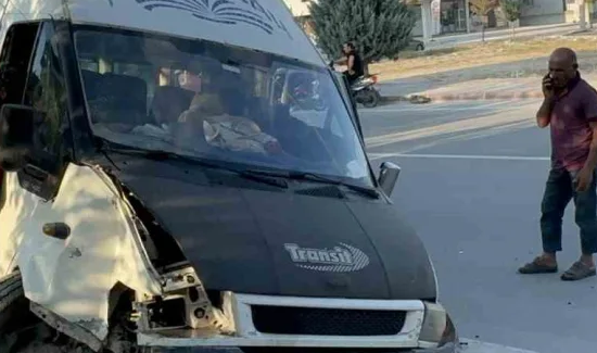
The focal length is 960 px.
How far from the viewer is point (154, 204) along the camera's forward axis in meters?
4.29

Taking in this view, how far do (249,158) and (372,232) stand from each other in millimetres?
764

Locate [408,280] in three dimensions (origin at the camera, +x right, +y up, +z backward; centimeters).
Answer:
(52, -50, -462)

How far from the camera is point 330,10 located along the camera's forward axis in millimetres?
29639

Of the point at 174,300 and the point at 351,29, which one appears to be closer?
the point at 174,300

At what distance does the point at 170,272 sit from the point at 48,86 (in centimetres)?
148

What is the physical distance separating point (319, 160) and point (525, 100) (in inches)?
649

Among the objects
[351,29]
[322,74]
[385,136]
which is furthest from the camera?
[351,29]

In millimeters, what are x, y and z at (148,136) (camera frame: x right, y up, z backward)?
(-774, 207, -4894)

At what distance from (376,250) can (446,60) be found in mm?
36092

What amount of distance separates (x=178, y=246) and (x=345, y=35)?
83.7 ft

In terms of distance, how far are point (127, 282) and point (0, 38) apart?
6.56 feet

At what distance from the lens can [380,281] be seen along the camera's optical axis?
176 inches

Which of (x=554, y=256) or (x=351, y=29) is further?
(x=351, y=29)

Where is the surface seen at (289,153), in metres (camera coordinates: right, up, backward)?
(-0.05, 0.12, -5.20)

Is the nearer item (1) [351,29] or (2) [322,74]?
(2) [322,74]

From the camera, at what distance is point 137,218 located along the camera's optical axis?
4.29m

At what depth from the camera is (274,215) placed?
4524 mm

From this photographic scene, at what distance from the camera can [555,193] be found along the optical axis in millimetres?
7124

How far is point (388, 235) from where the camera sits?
4.87 m

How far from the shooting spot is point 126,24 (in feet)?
17.3

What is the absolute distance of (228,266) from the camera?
13.4 ft

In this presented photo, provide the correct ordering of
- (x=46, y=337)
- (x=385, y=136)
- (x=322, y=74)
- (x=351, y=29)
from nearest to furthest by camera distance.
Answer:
(x=46, y=337), (x=322, y=74), (x=385, y=136), (x=351, y=29)
